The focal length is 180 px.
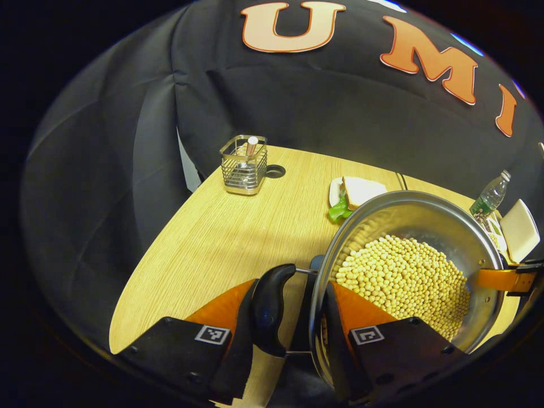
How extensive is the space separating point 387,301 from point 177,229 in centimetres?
34.7

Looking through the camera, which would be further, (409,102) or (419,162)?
(419,162)

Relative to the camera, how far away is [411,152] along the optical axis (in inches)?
16.75

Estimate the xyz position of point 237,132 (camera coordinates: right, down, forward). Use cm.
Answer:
(-13.8, -30.9, 62.8)

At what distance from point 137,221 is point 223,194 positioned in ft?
1.141

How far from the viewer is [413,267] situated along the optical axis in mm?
164

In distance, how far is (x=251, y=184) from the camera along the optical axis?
0.345m

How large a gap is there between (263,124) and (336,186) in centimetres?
37.0

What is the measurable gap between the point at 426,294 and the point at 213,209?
1.262 ft

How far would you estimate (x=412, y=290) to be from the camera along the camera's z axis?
0.142 metres

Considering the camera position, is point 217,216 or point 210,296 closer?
point 210,296

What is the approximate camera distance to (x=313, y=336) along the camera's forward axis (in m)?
0.082

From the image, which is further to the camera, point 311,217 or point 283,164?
point 283,164

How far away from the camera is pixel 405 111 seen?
34.2cm

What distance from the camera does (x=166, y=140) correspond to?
0.475 metres

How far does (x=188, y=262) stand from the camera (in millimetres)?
251

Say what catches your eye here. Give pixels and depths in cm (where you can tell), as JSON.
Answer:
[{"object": "wire basket", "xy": [244, 164]}, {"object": "steel pot", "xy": [414, 221], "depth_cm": 18.7}]

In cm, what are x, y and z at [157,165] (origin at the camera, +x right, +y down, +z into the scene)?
(-36.7, -13.6, 47.4)
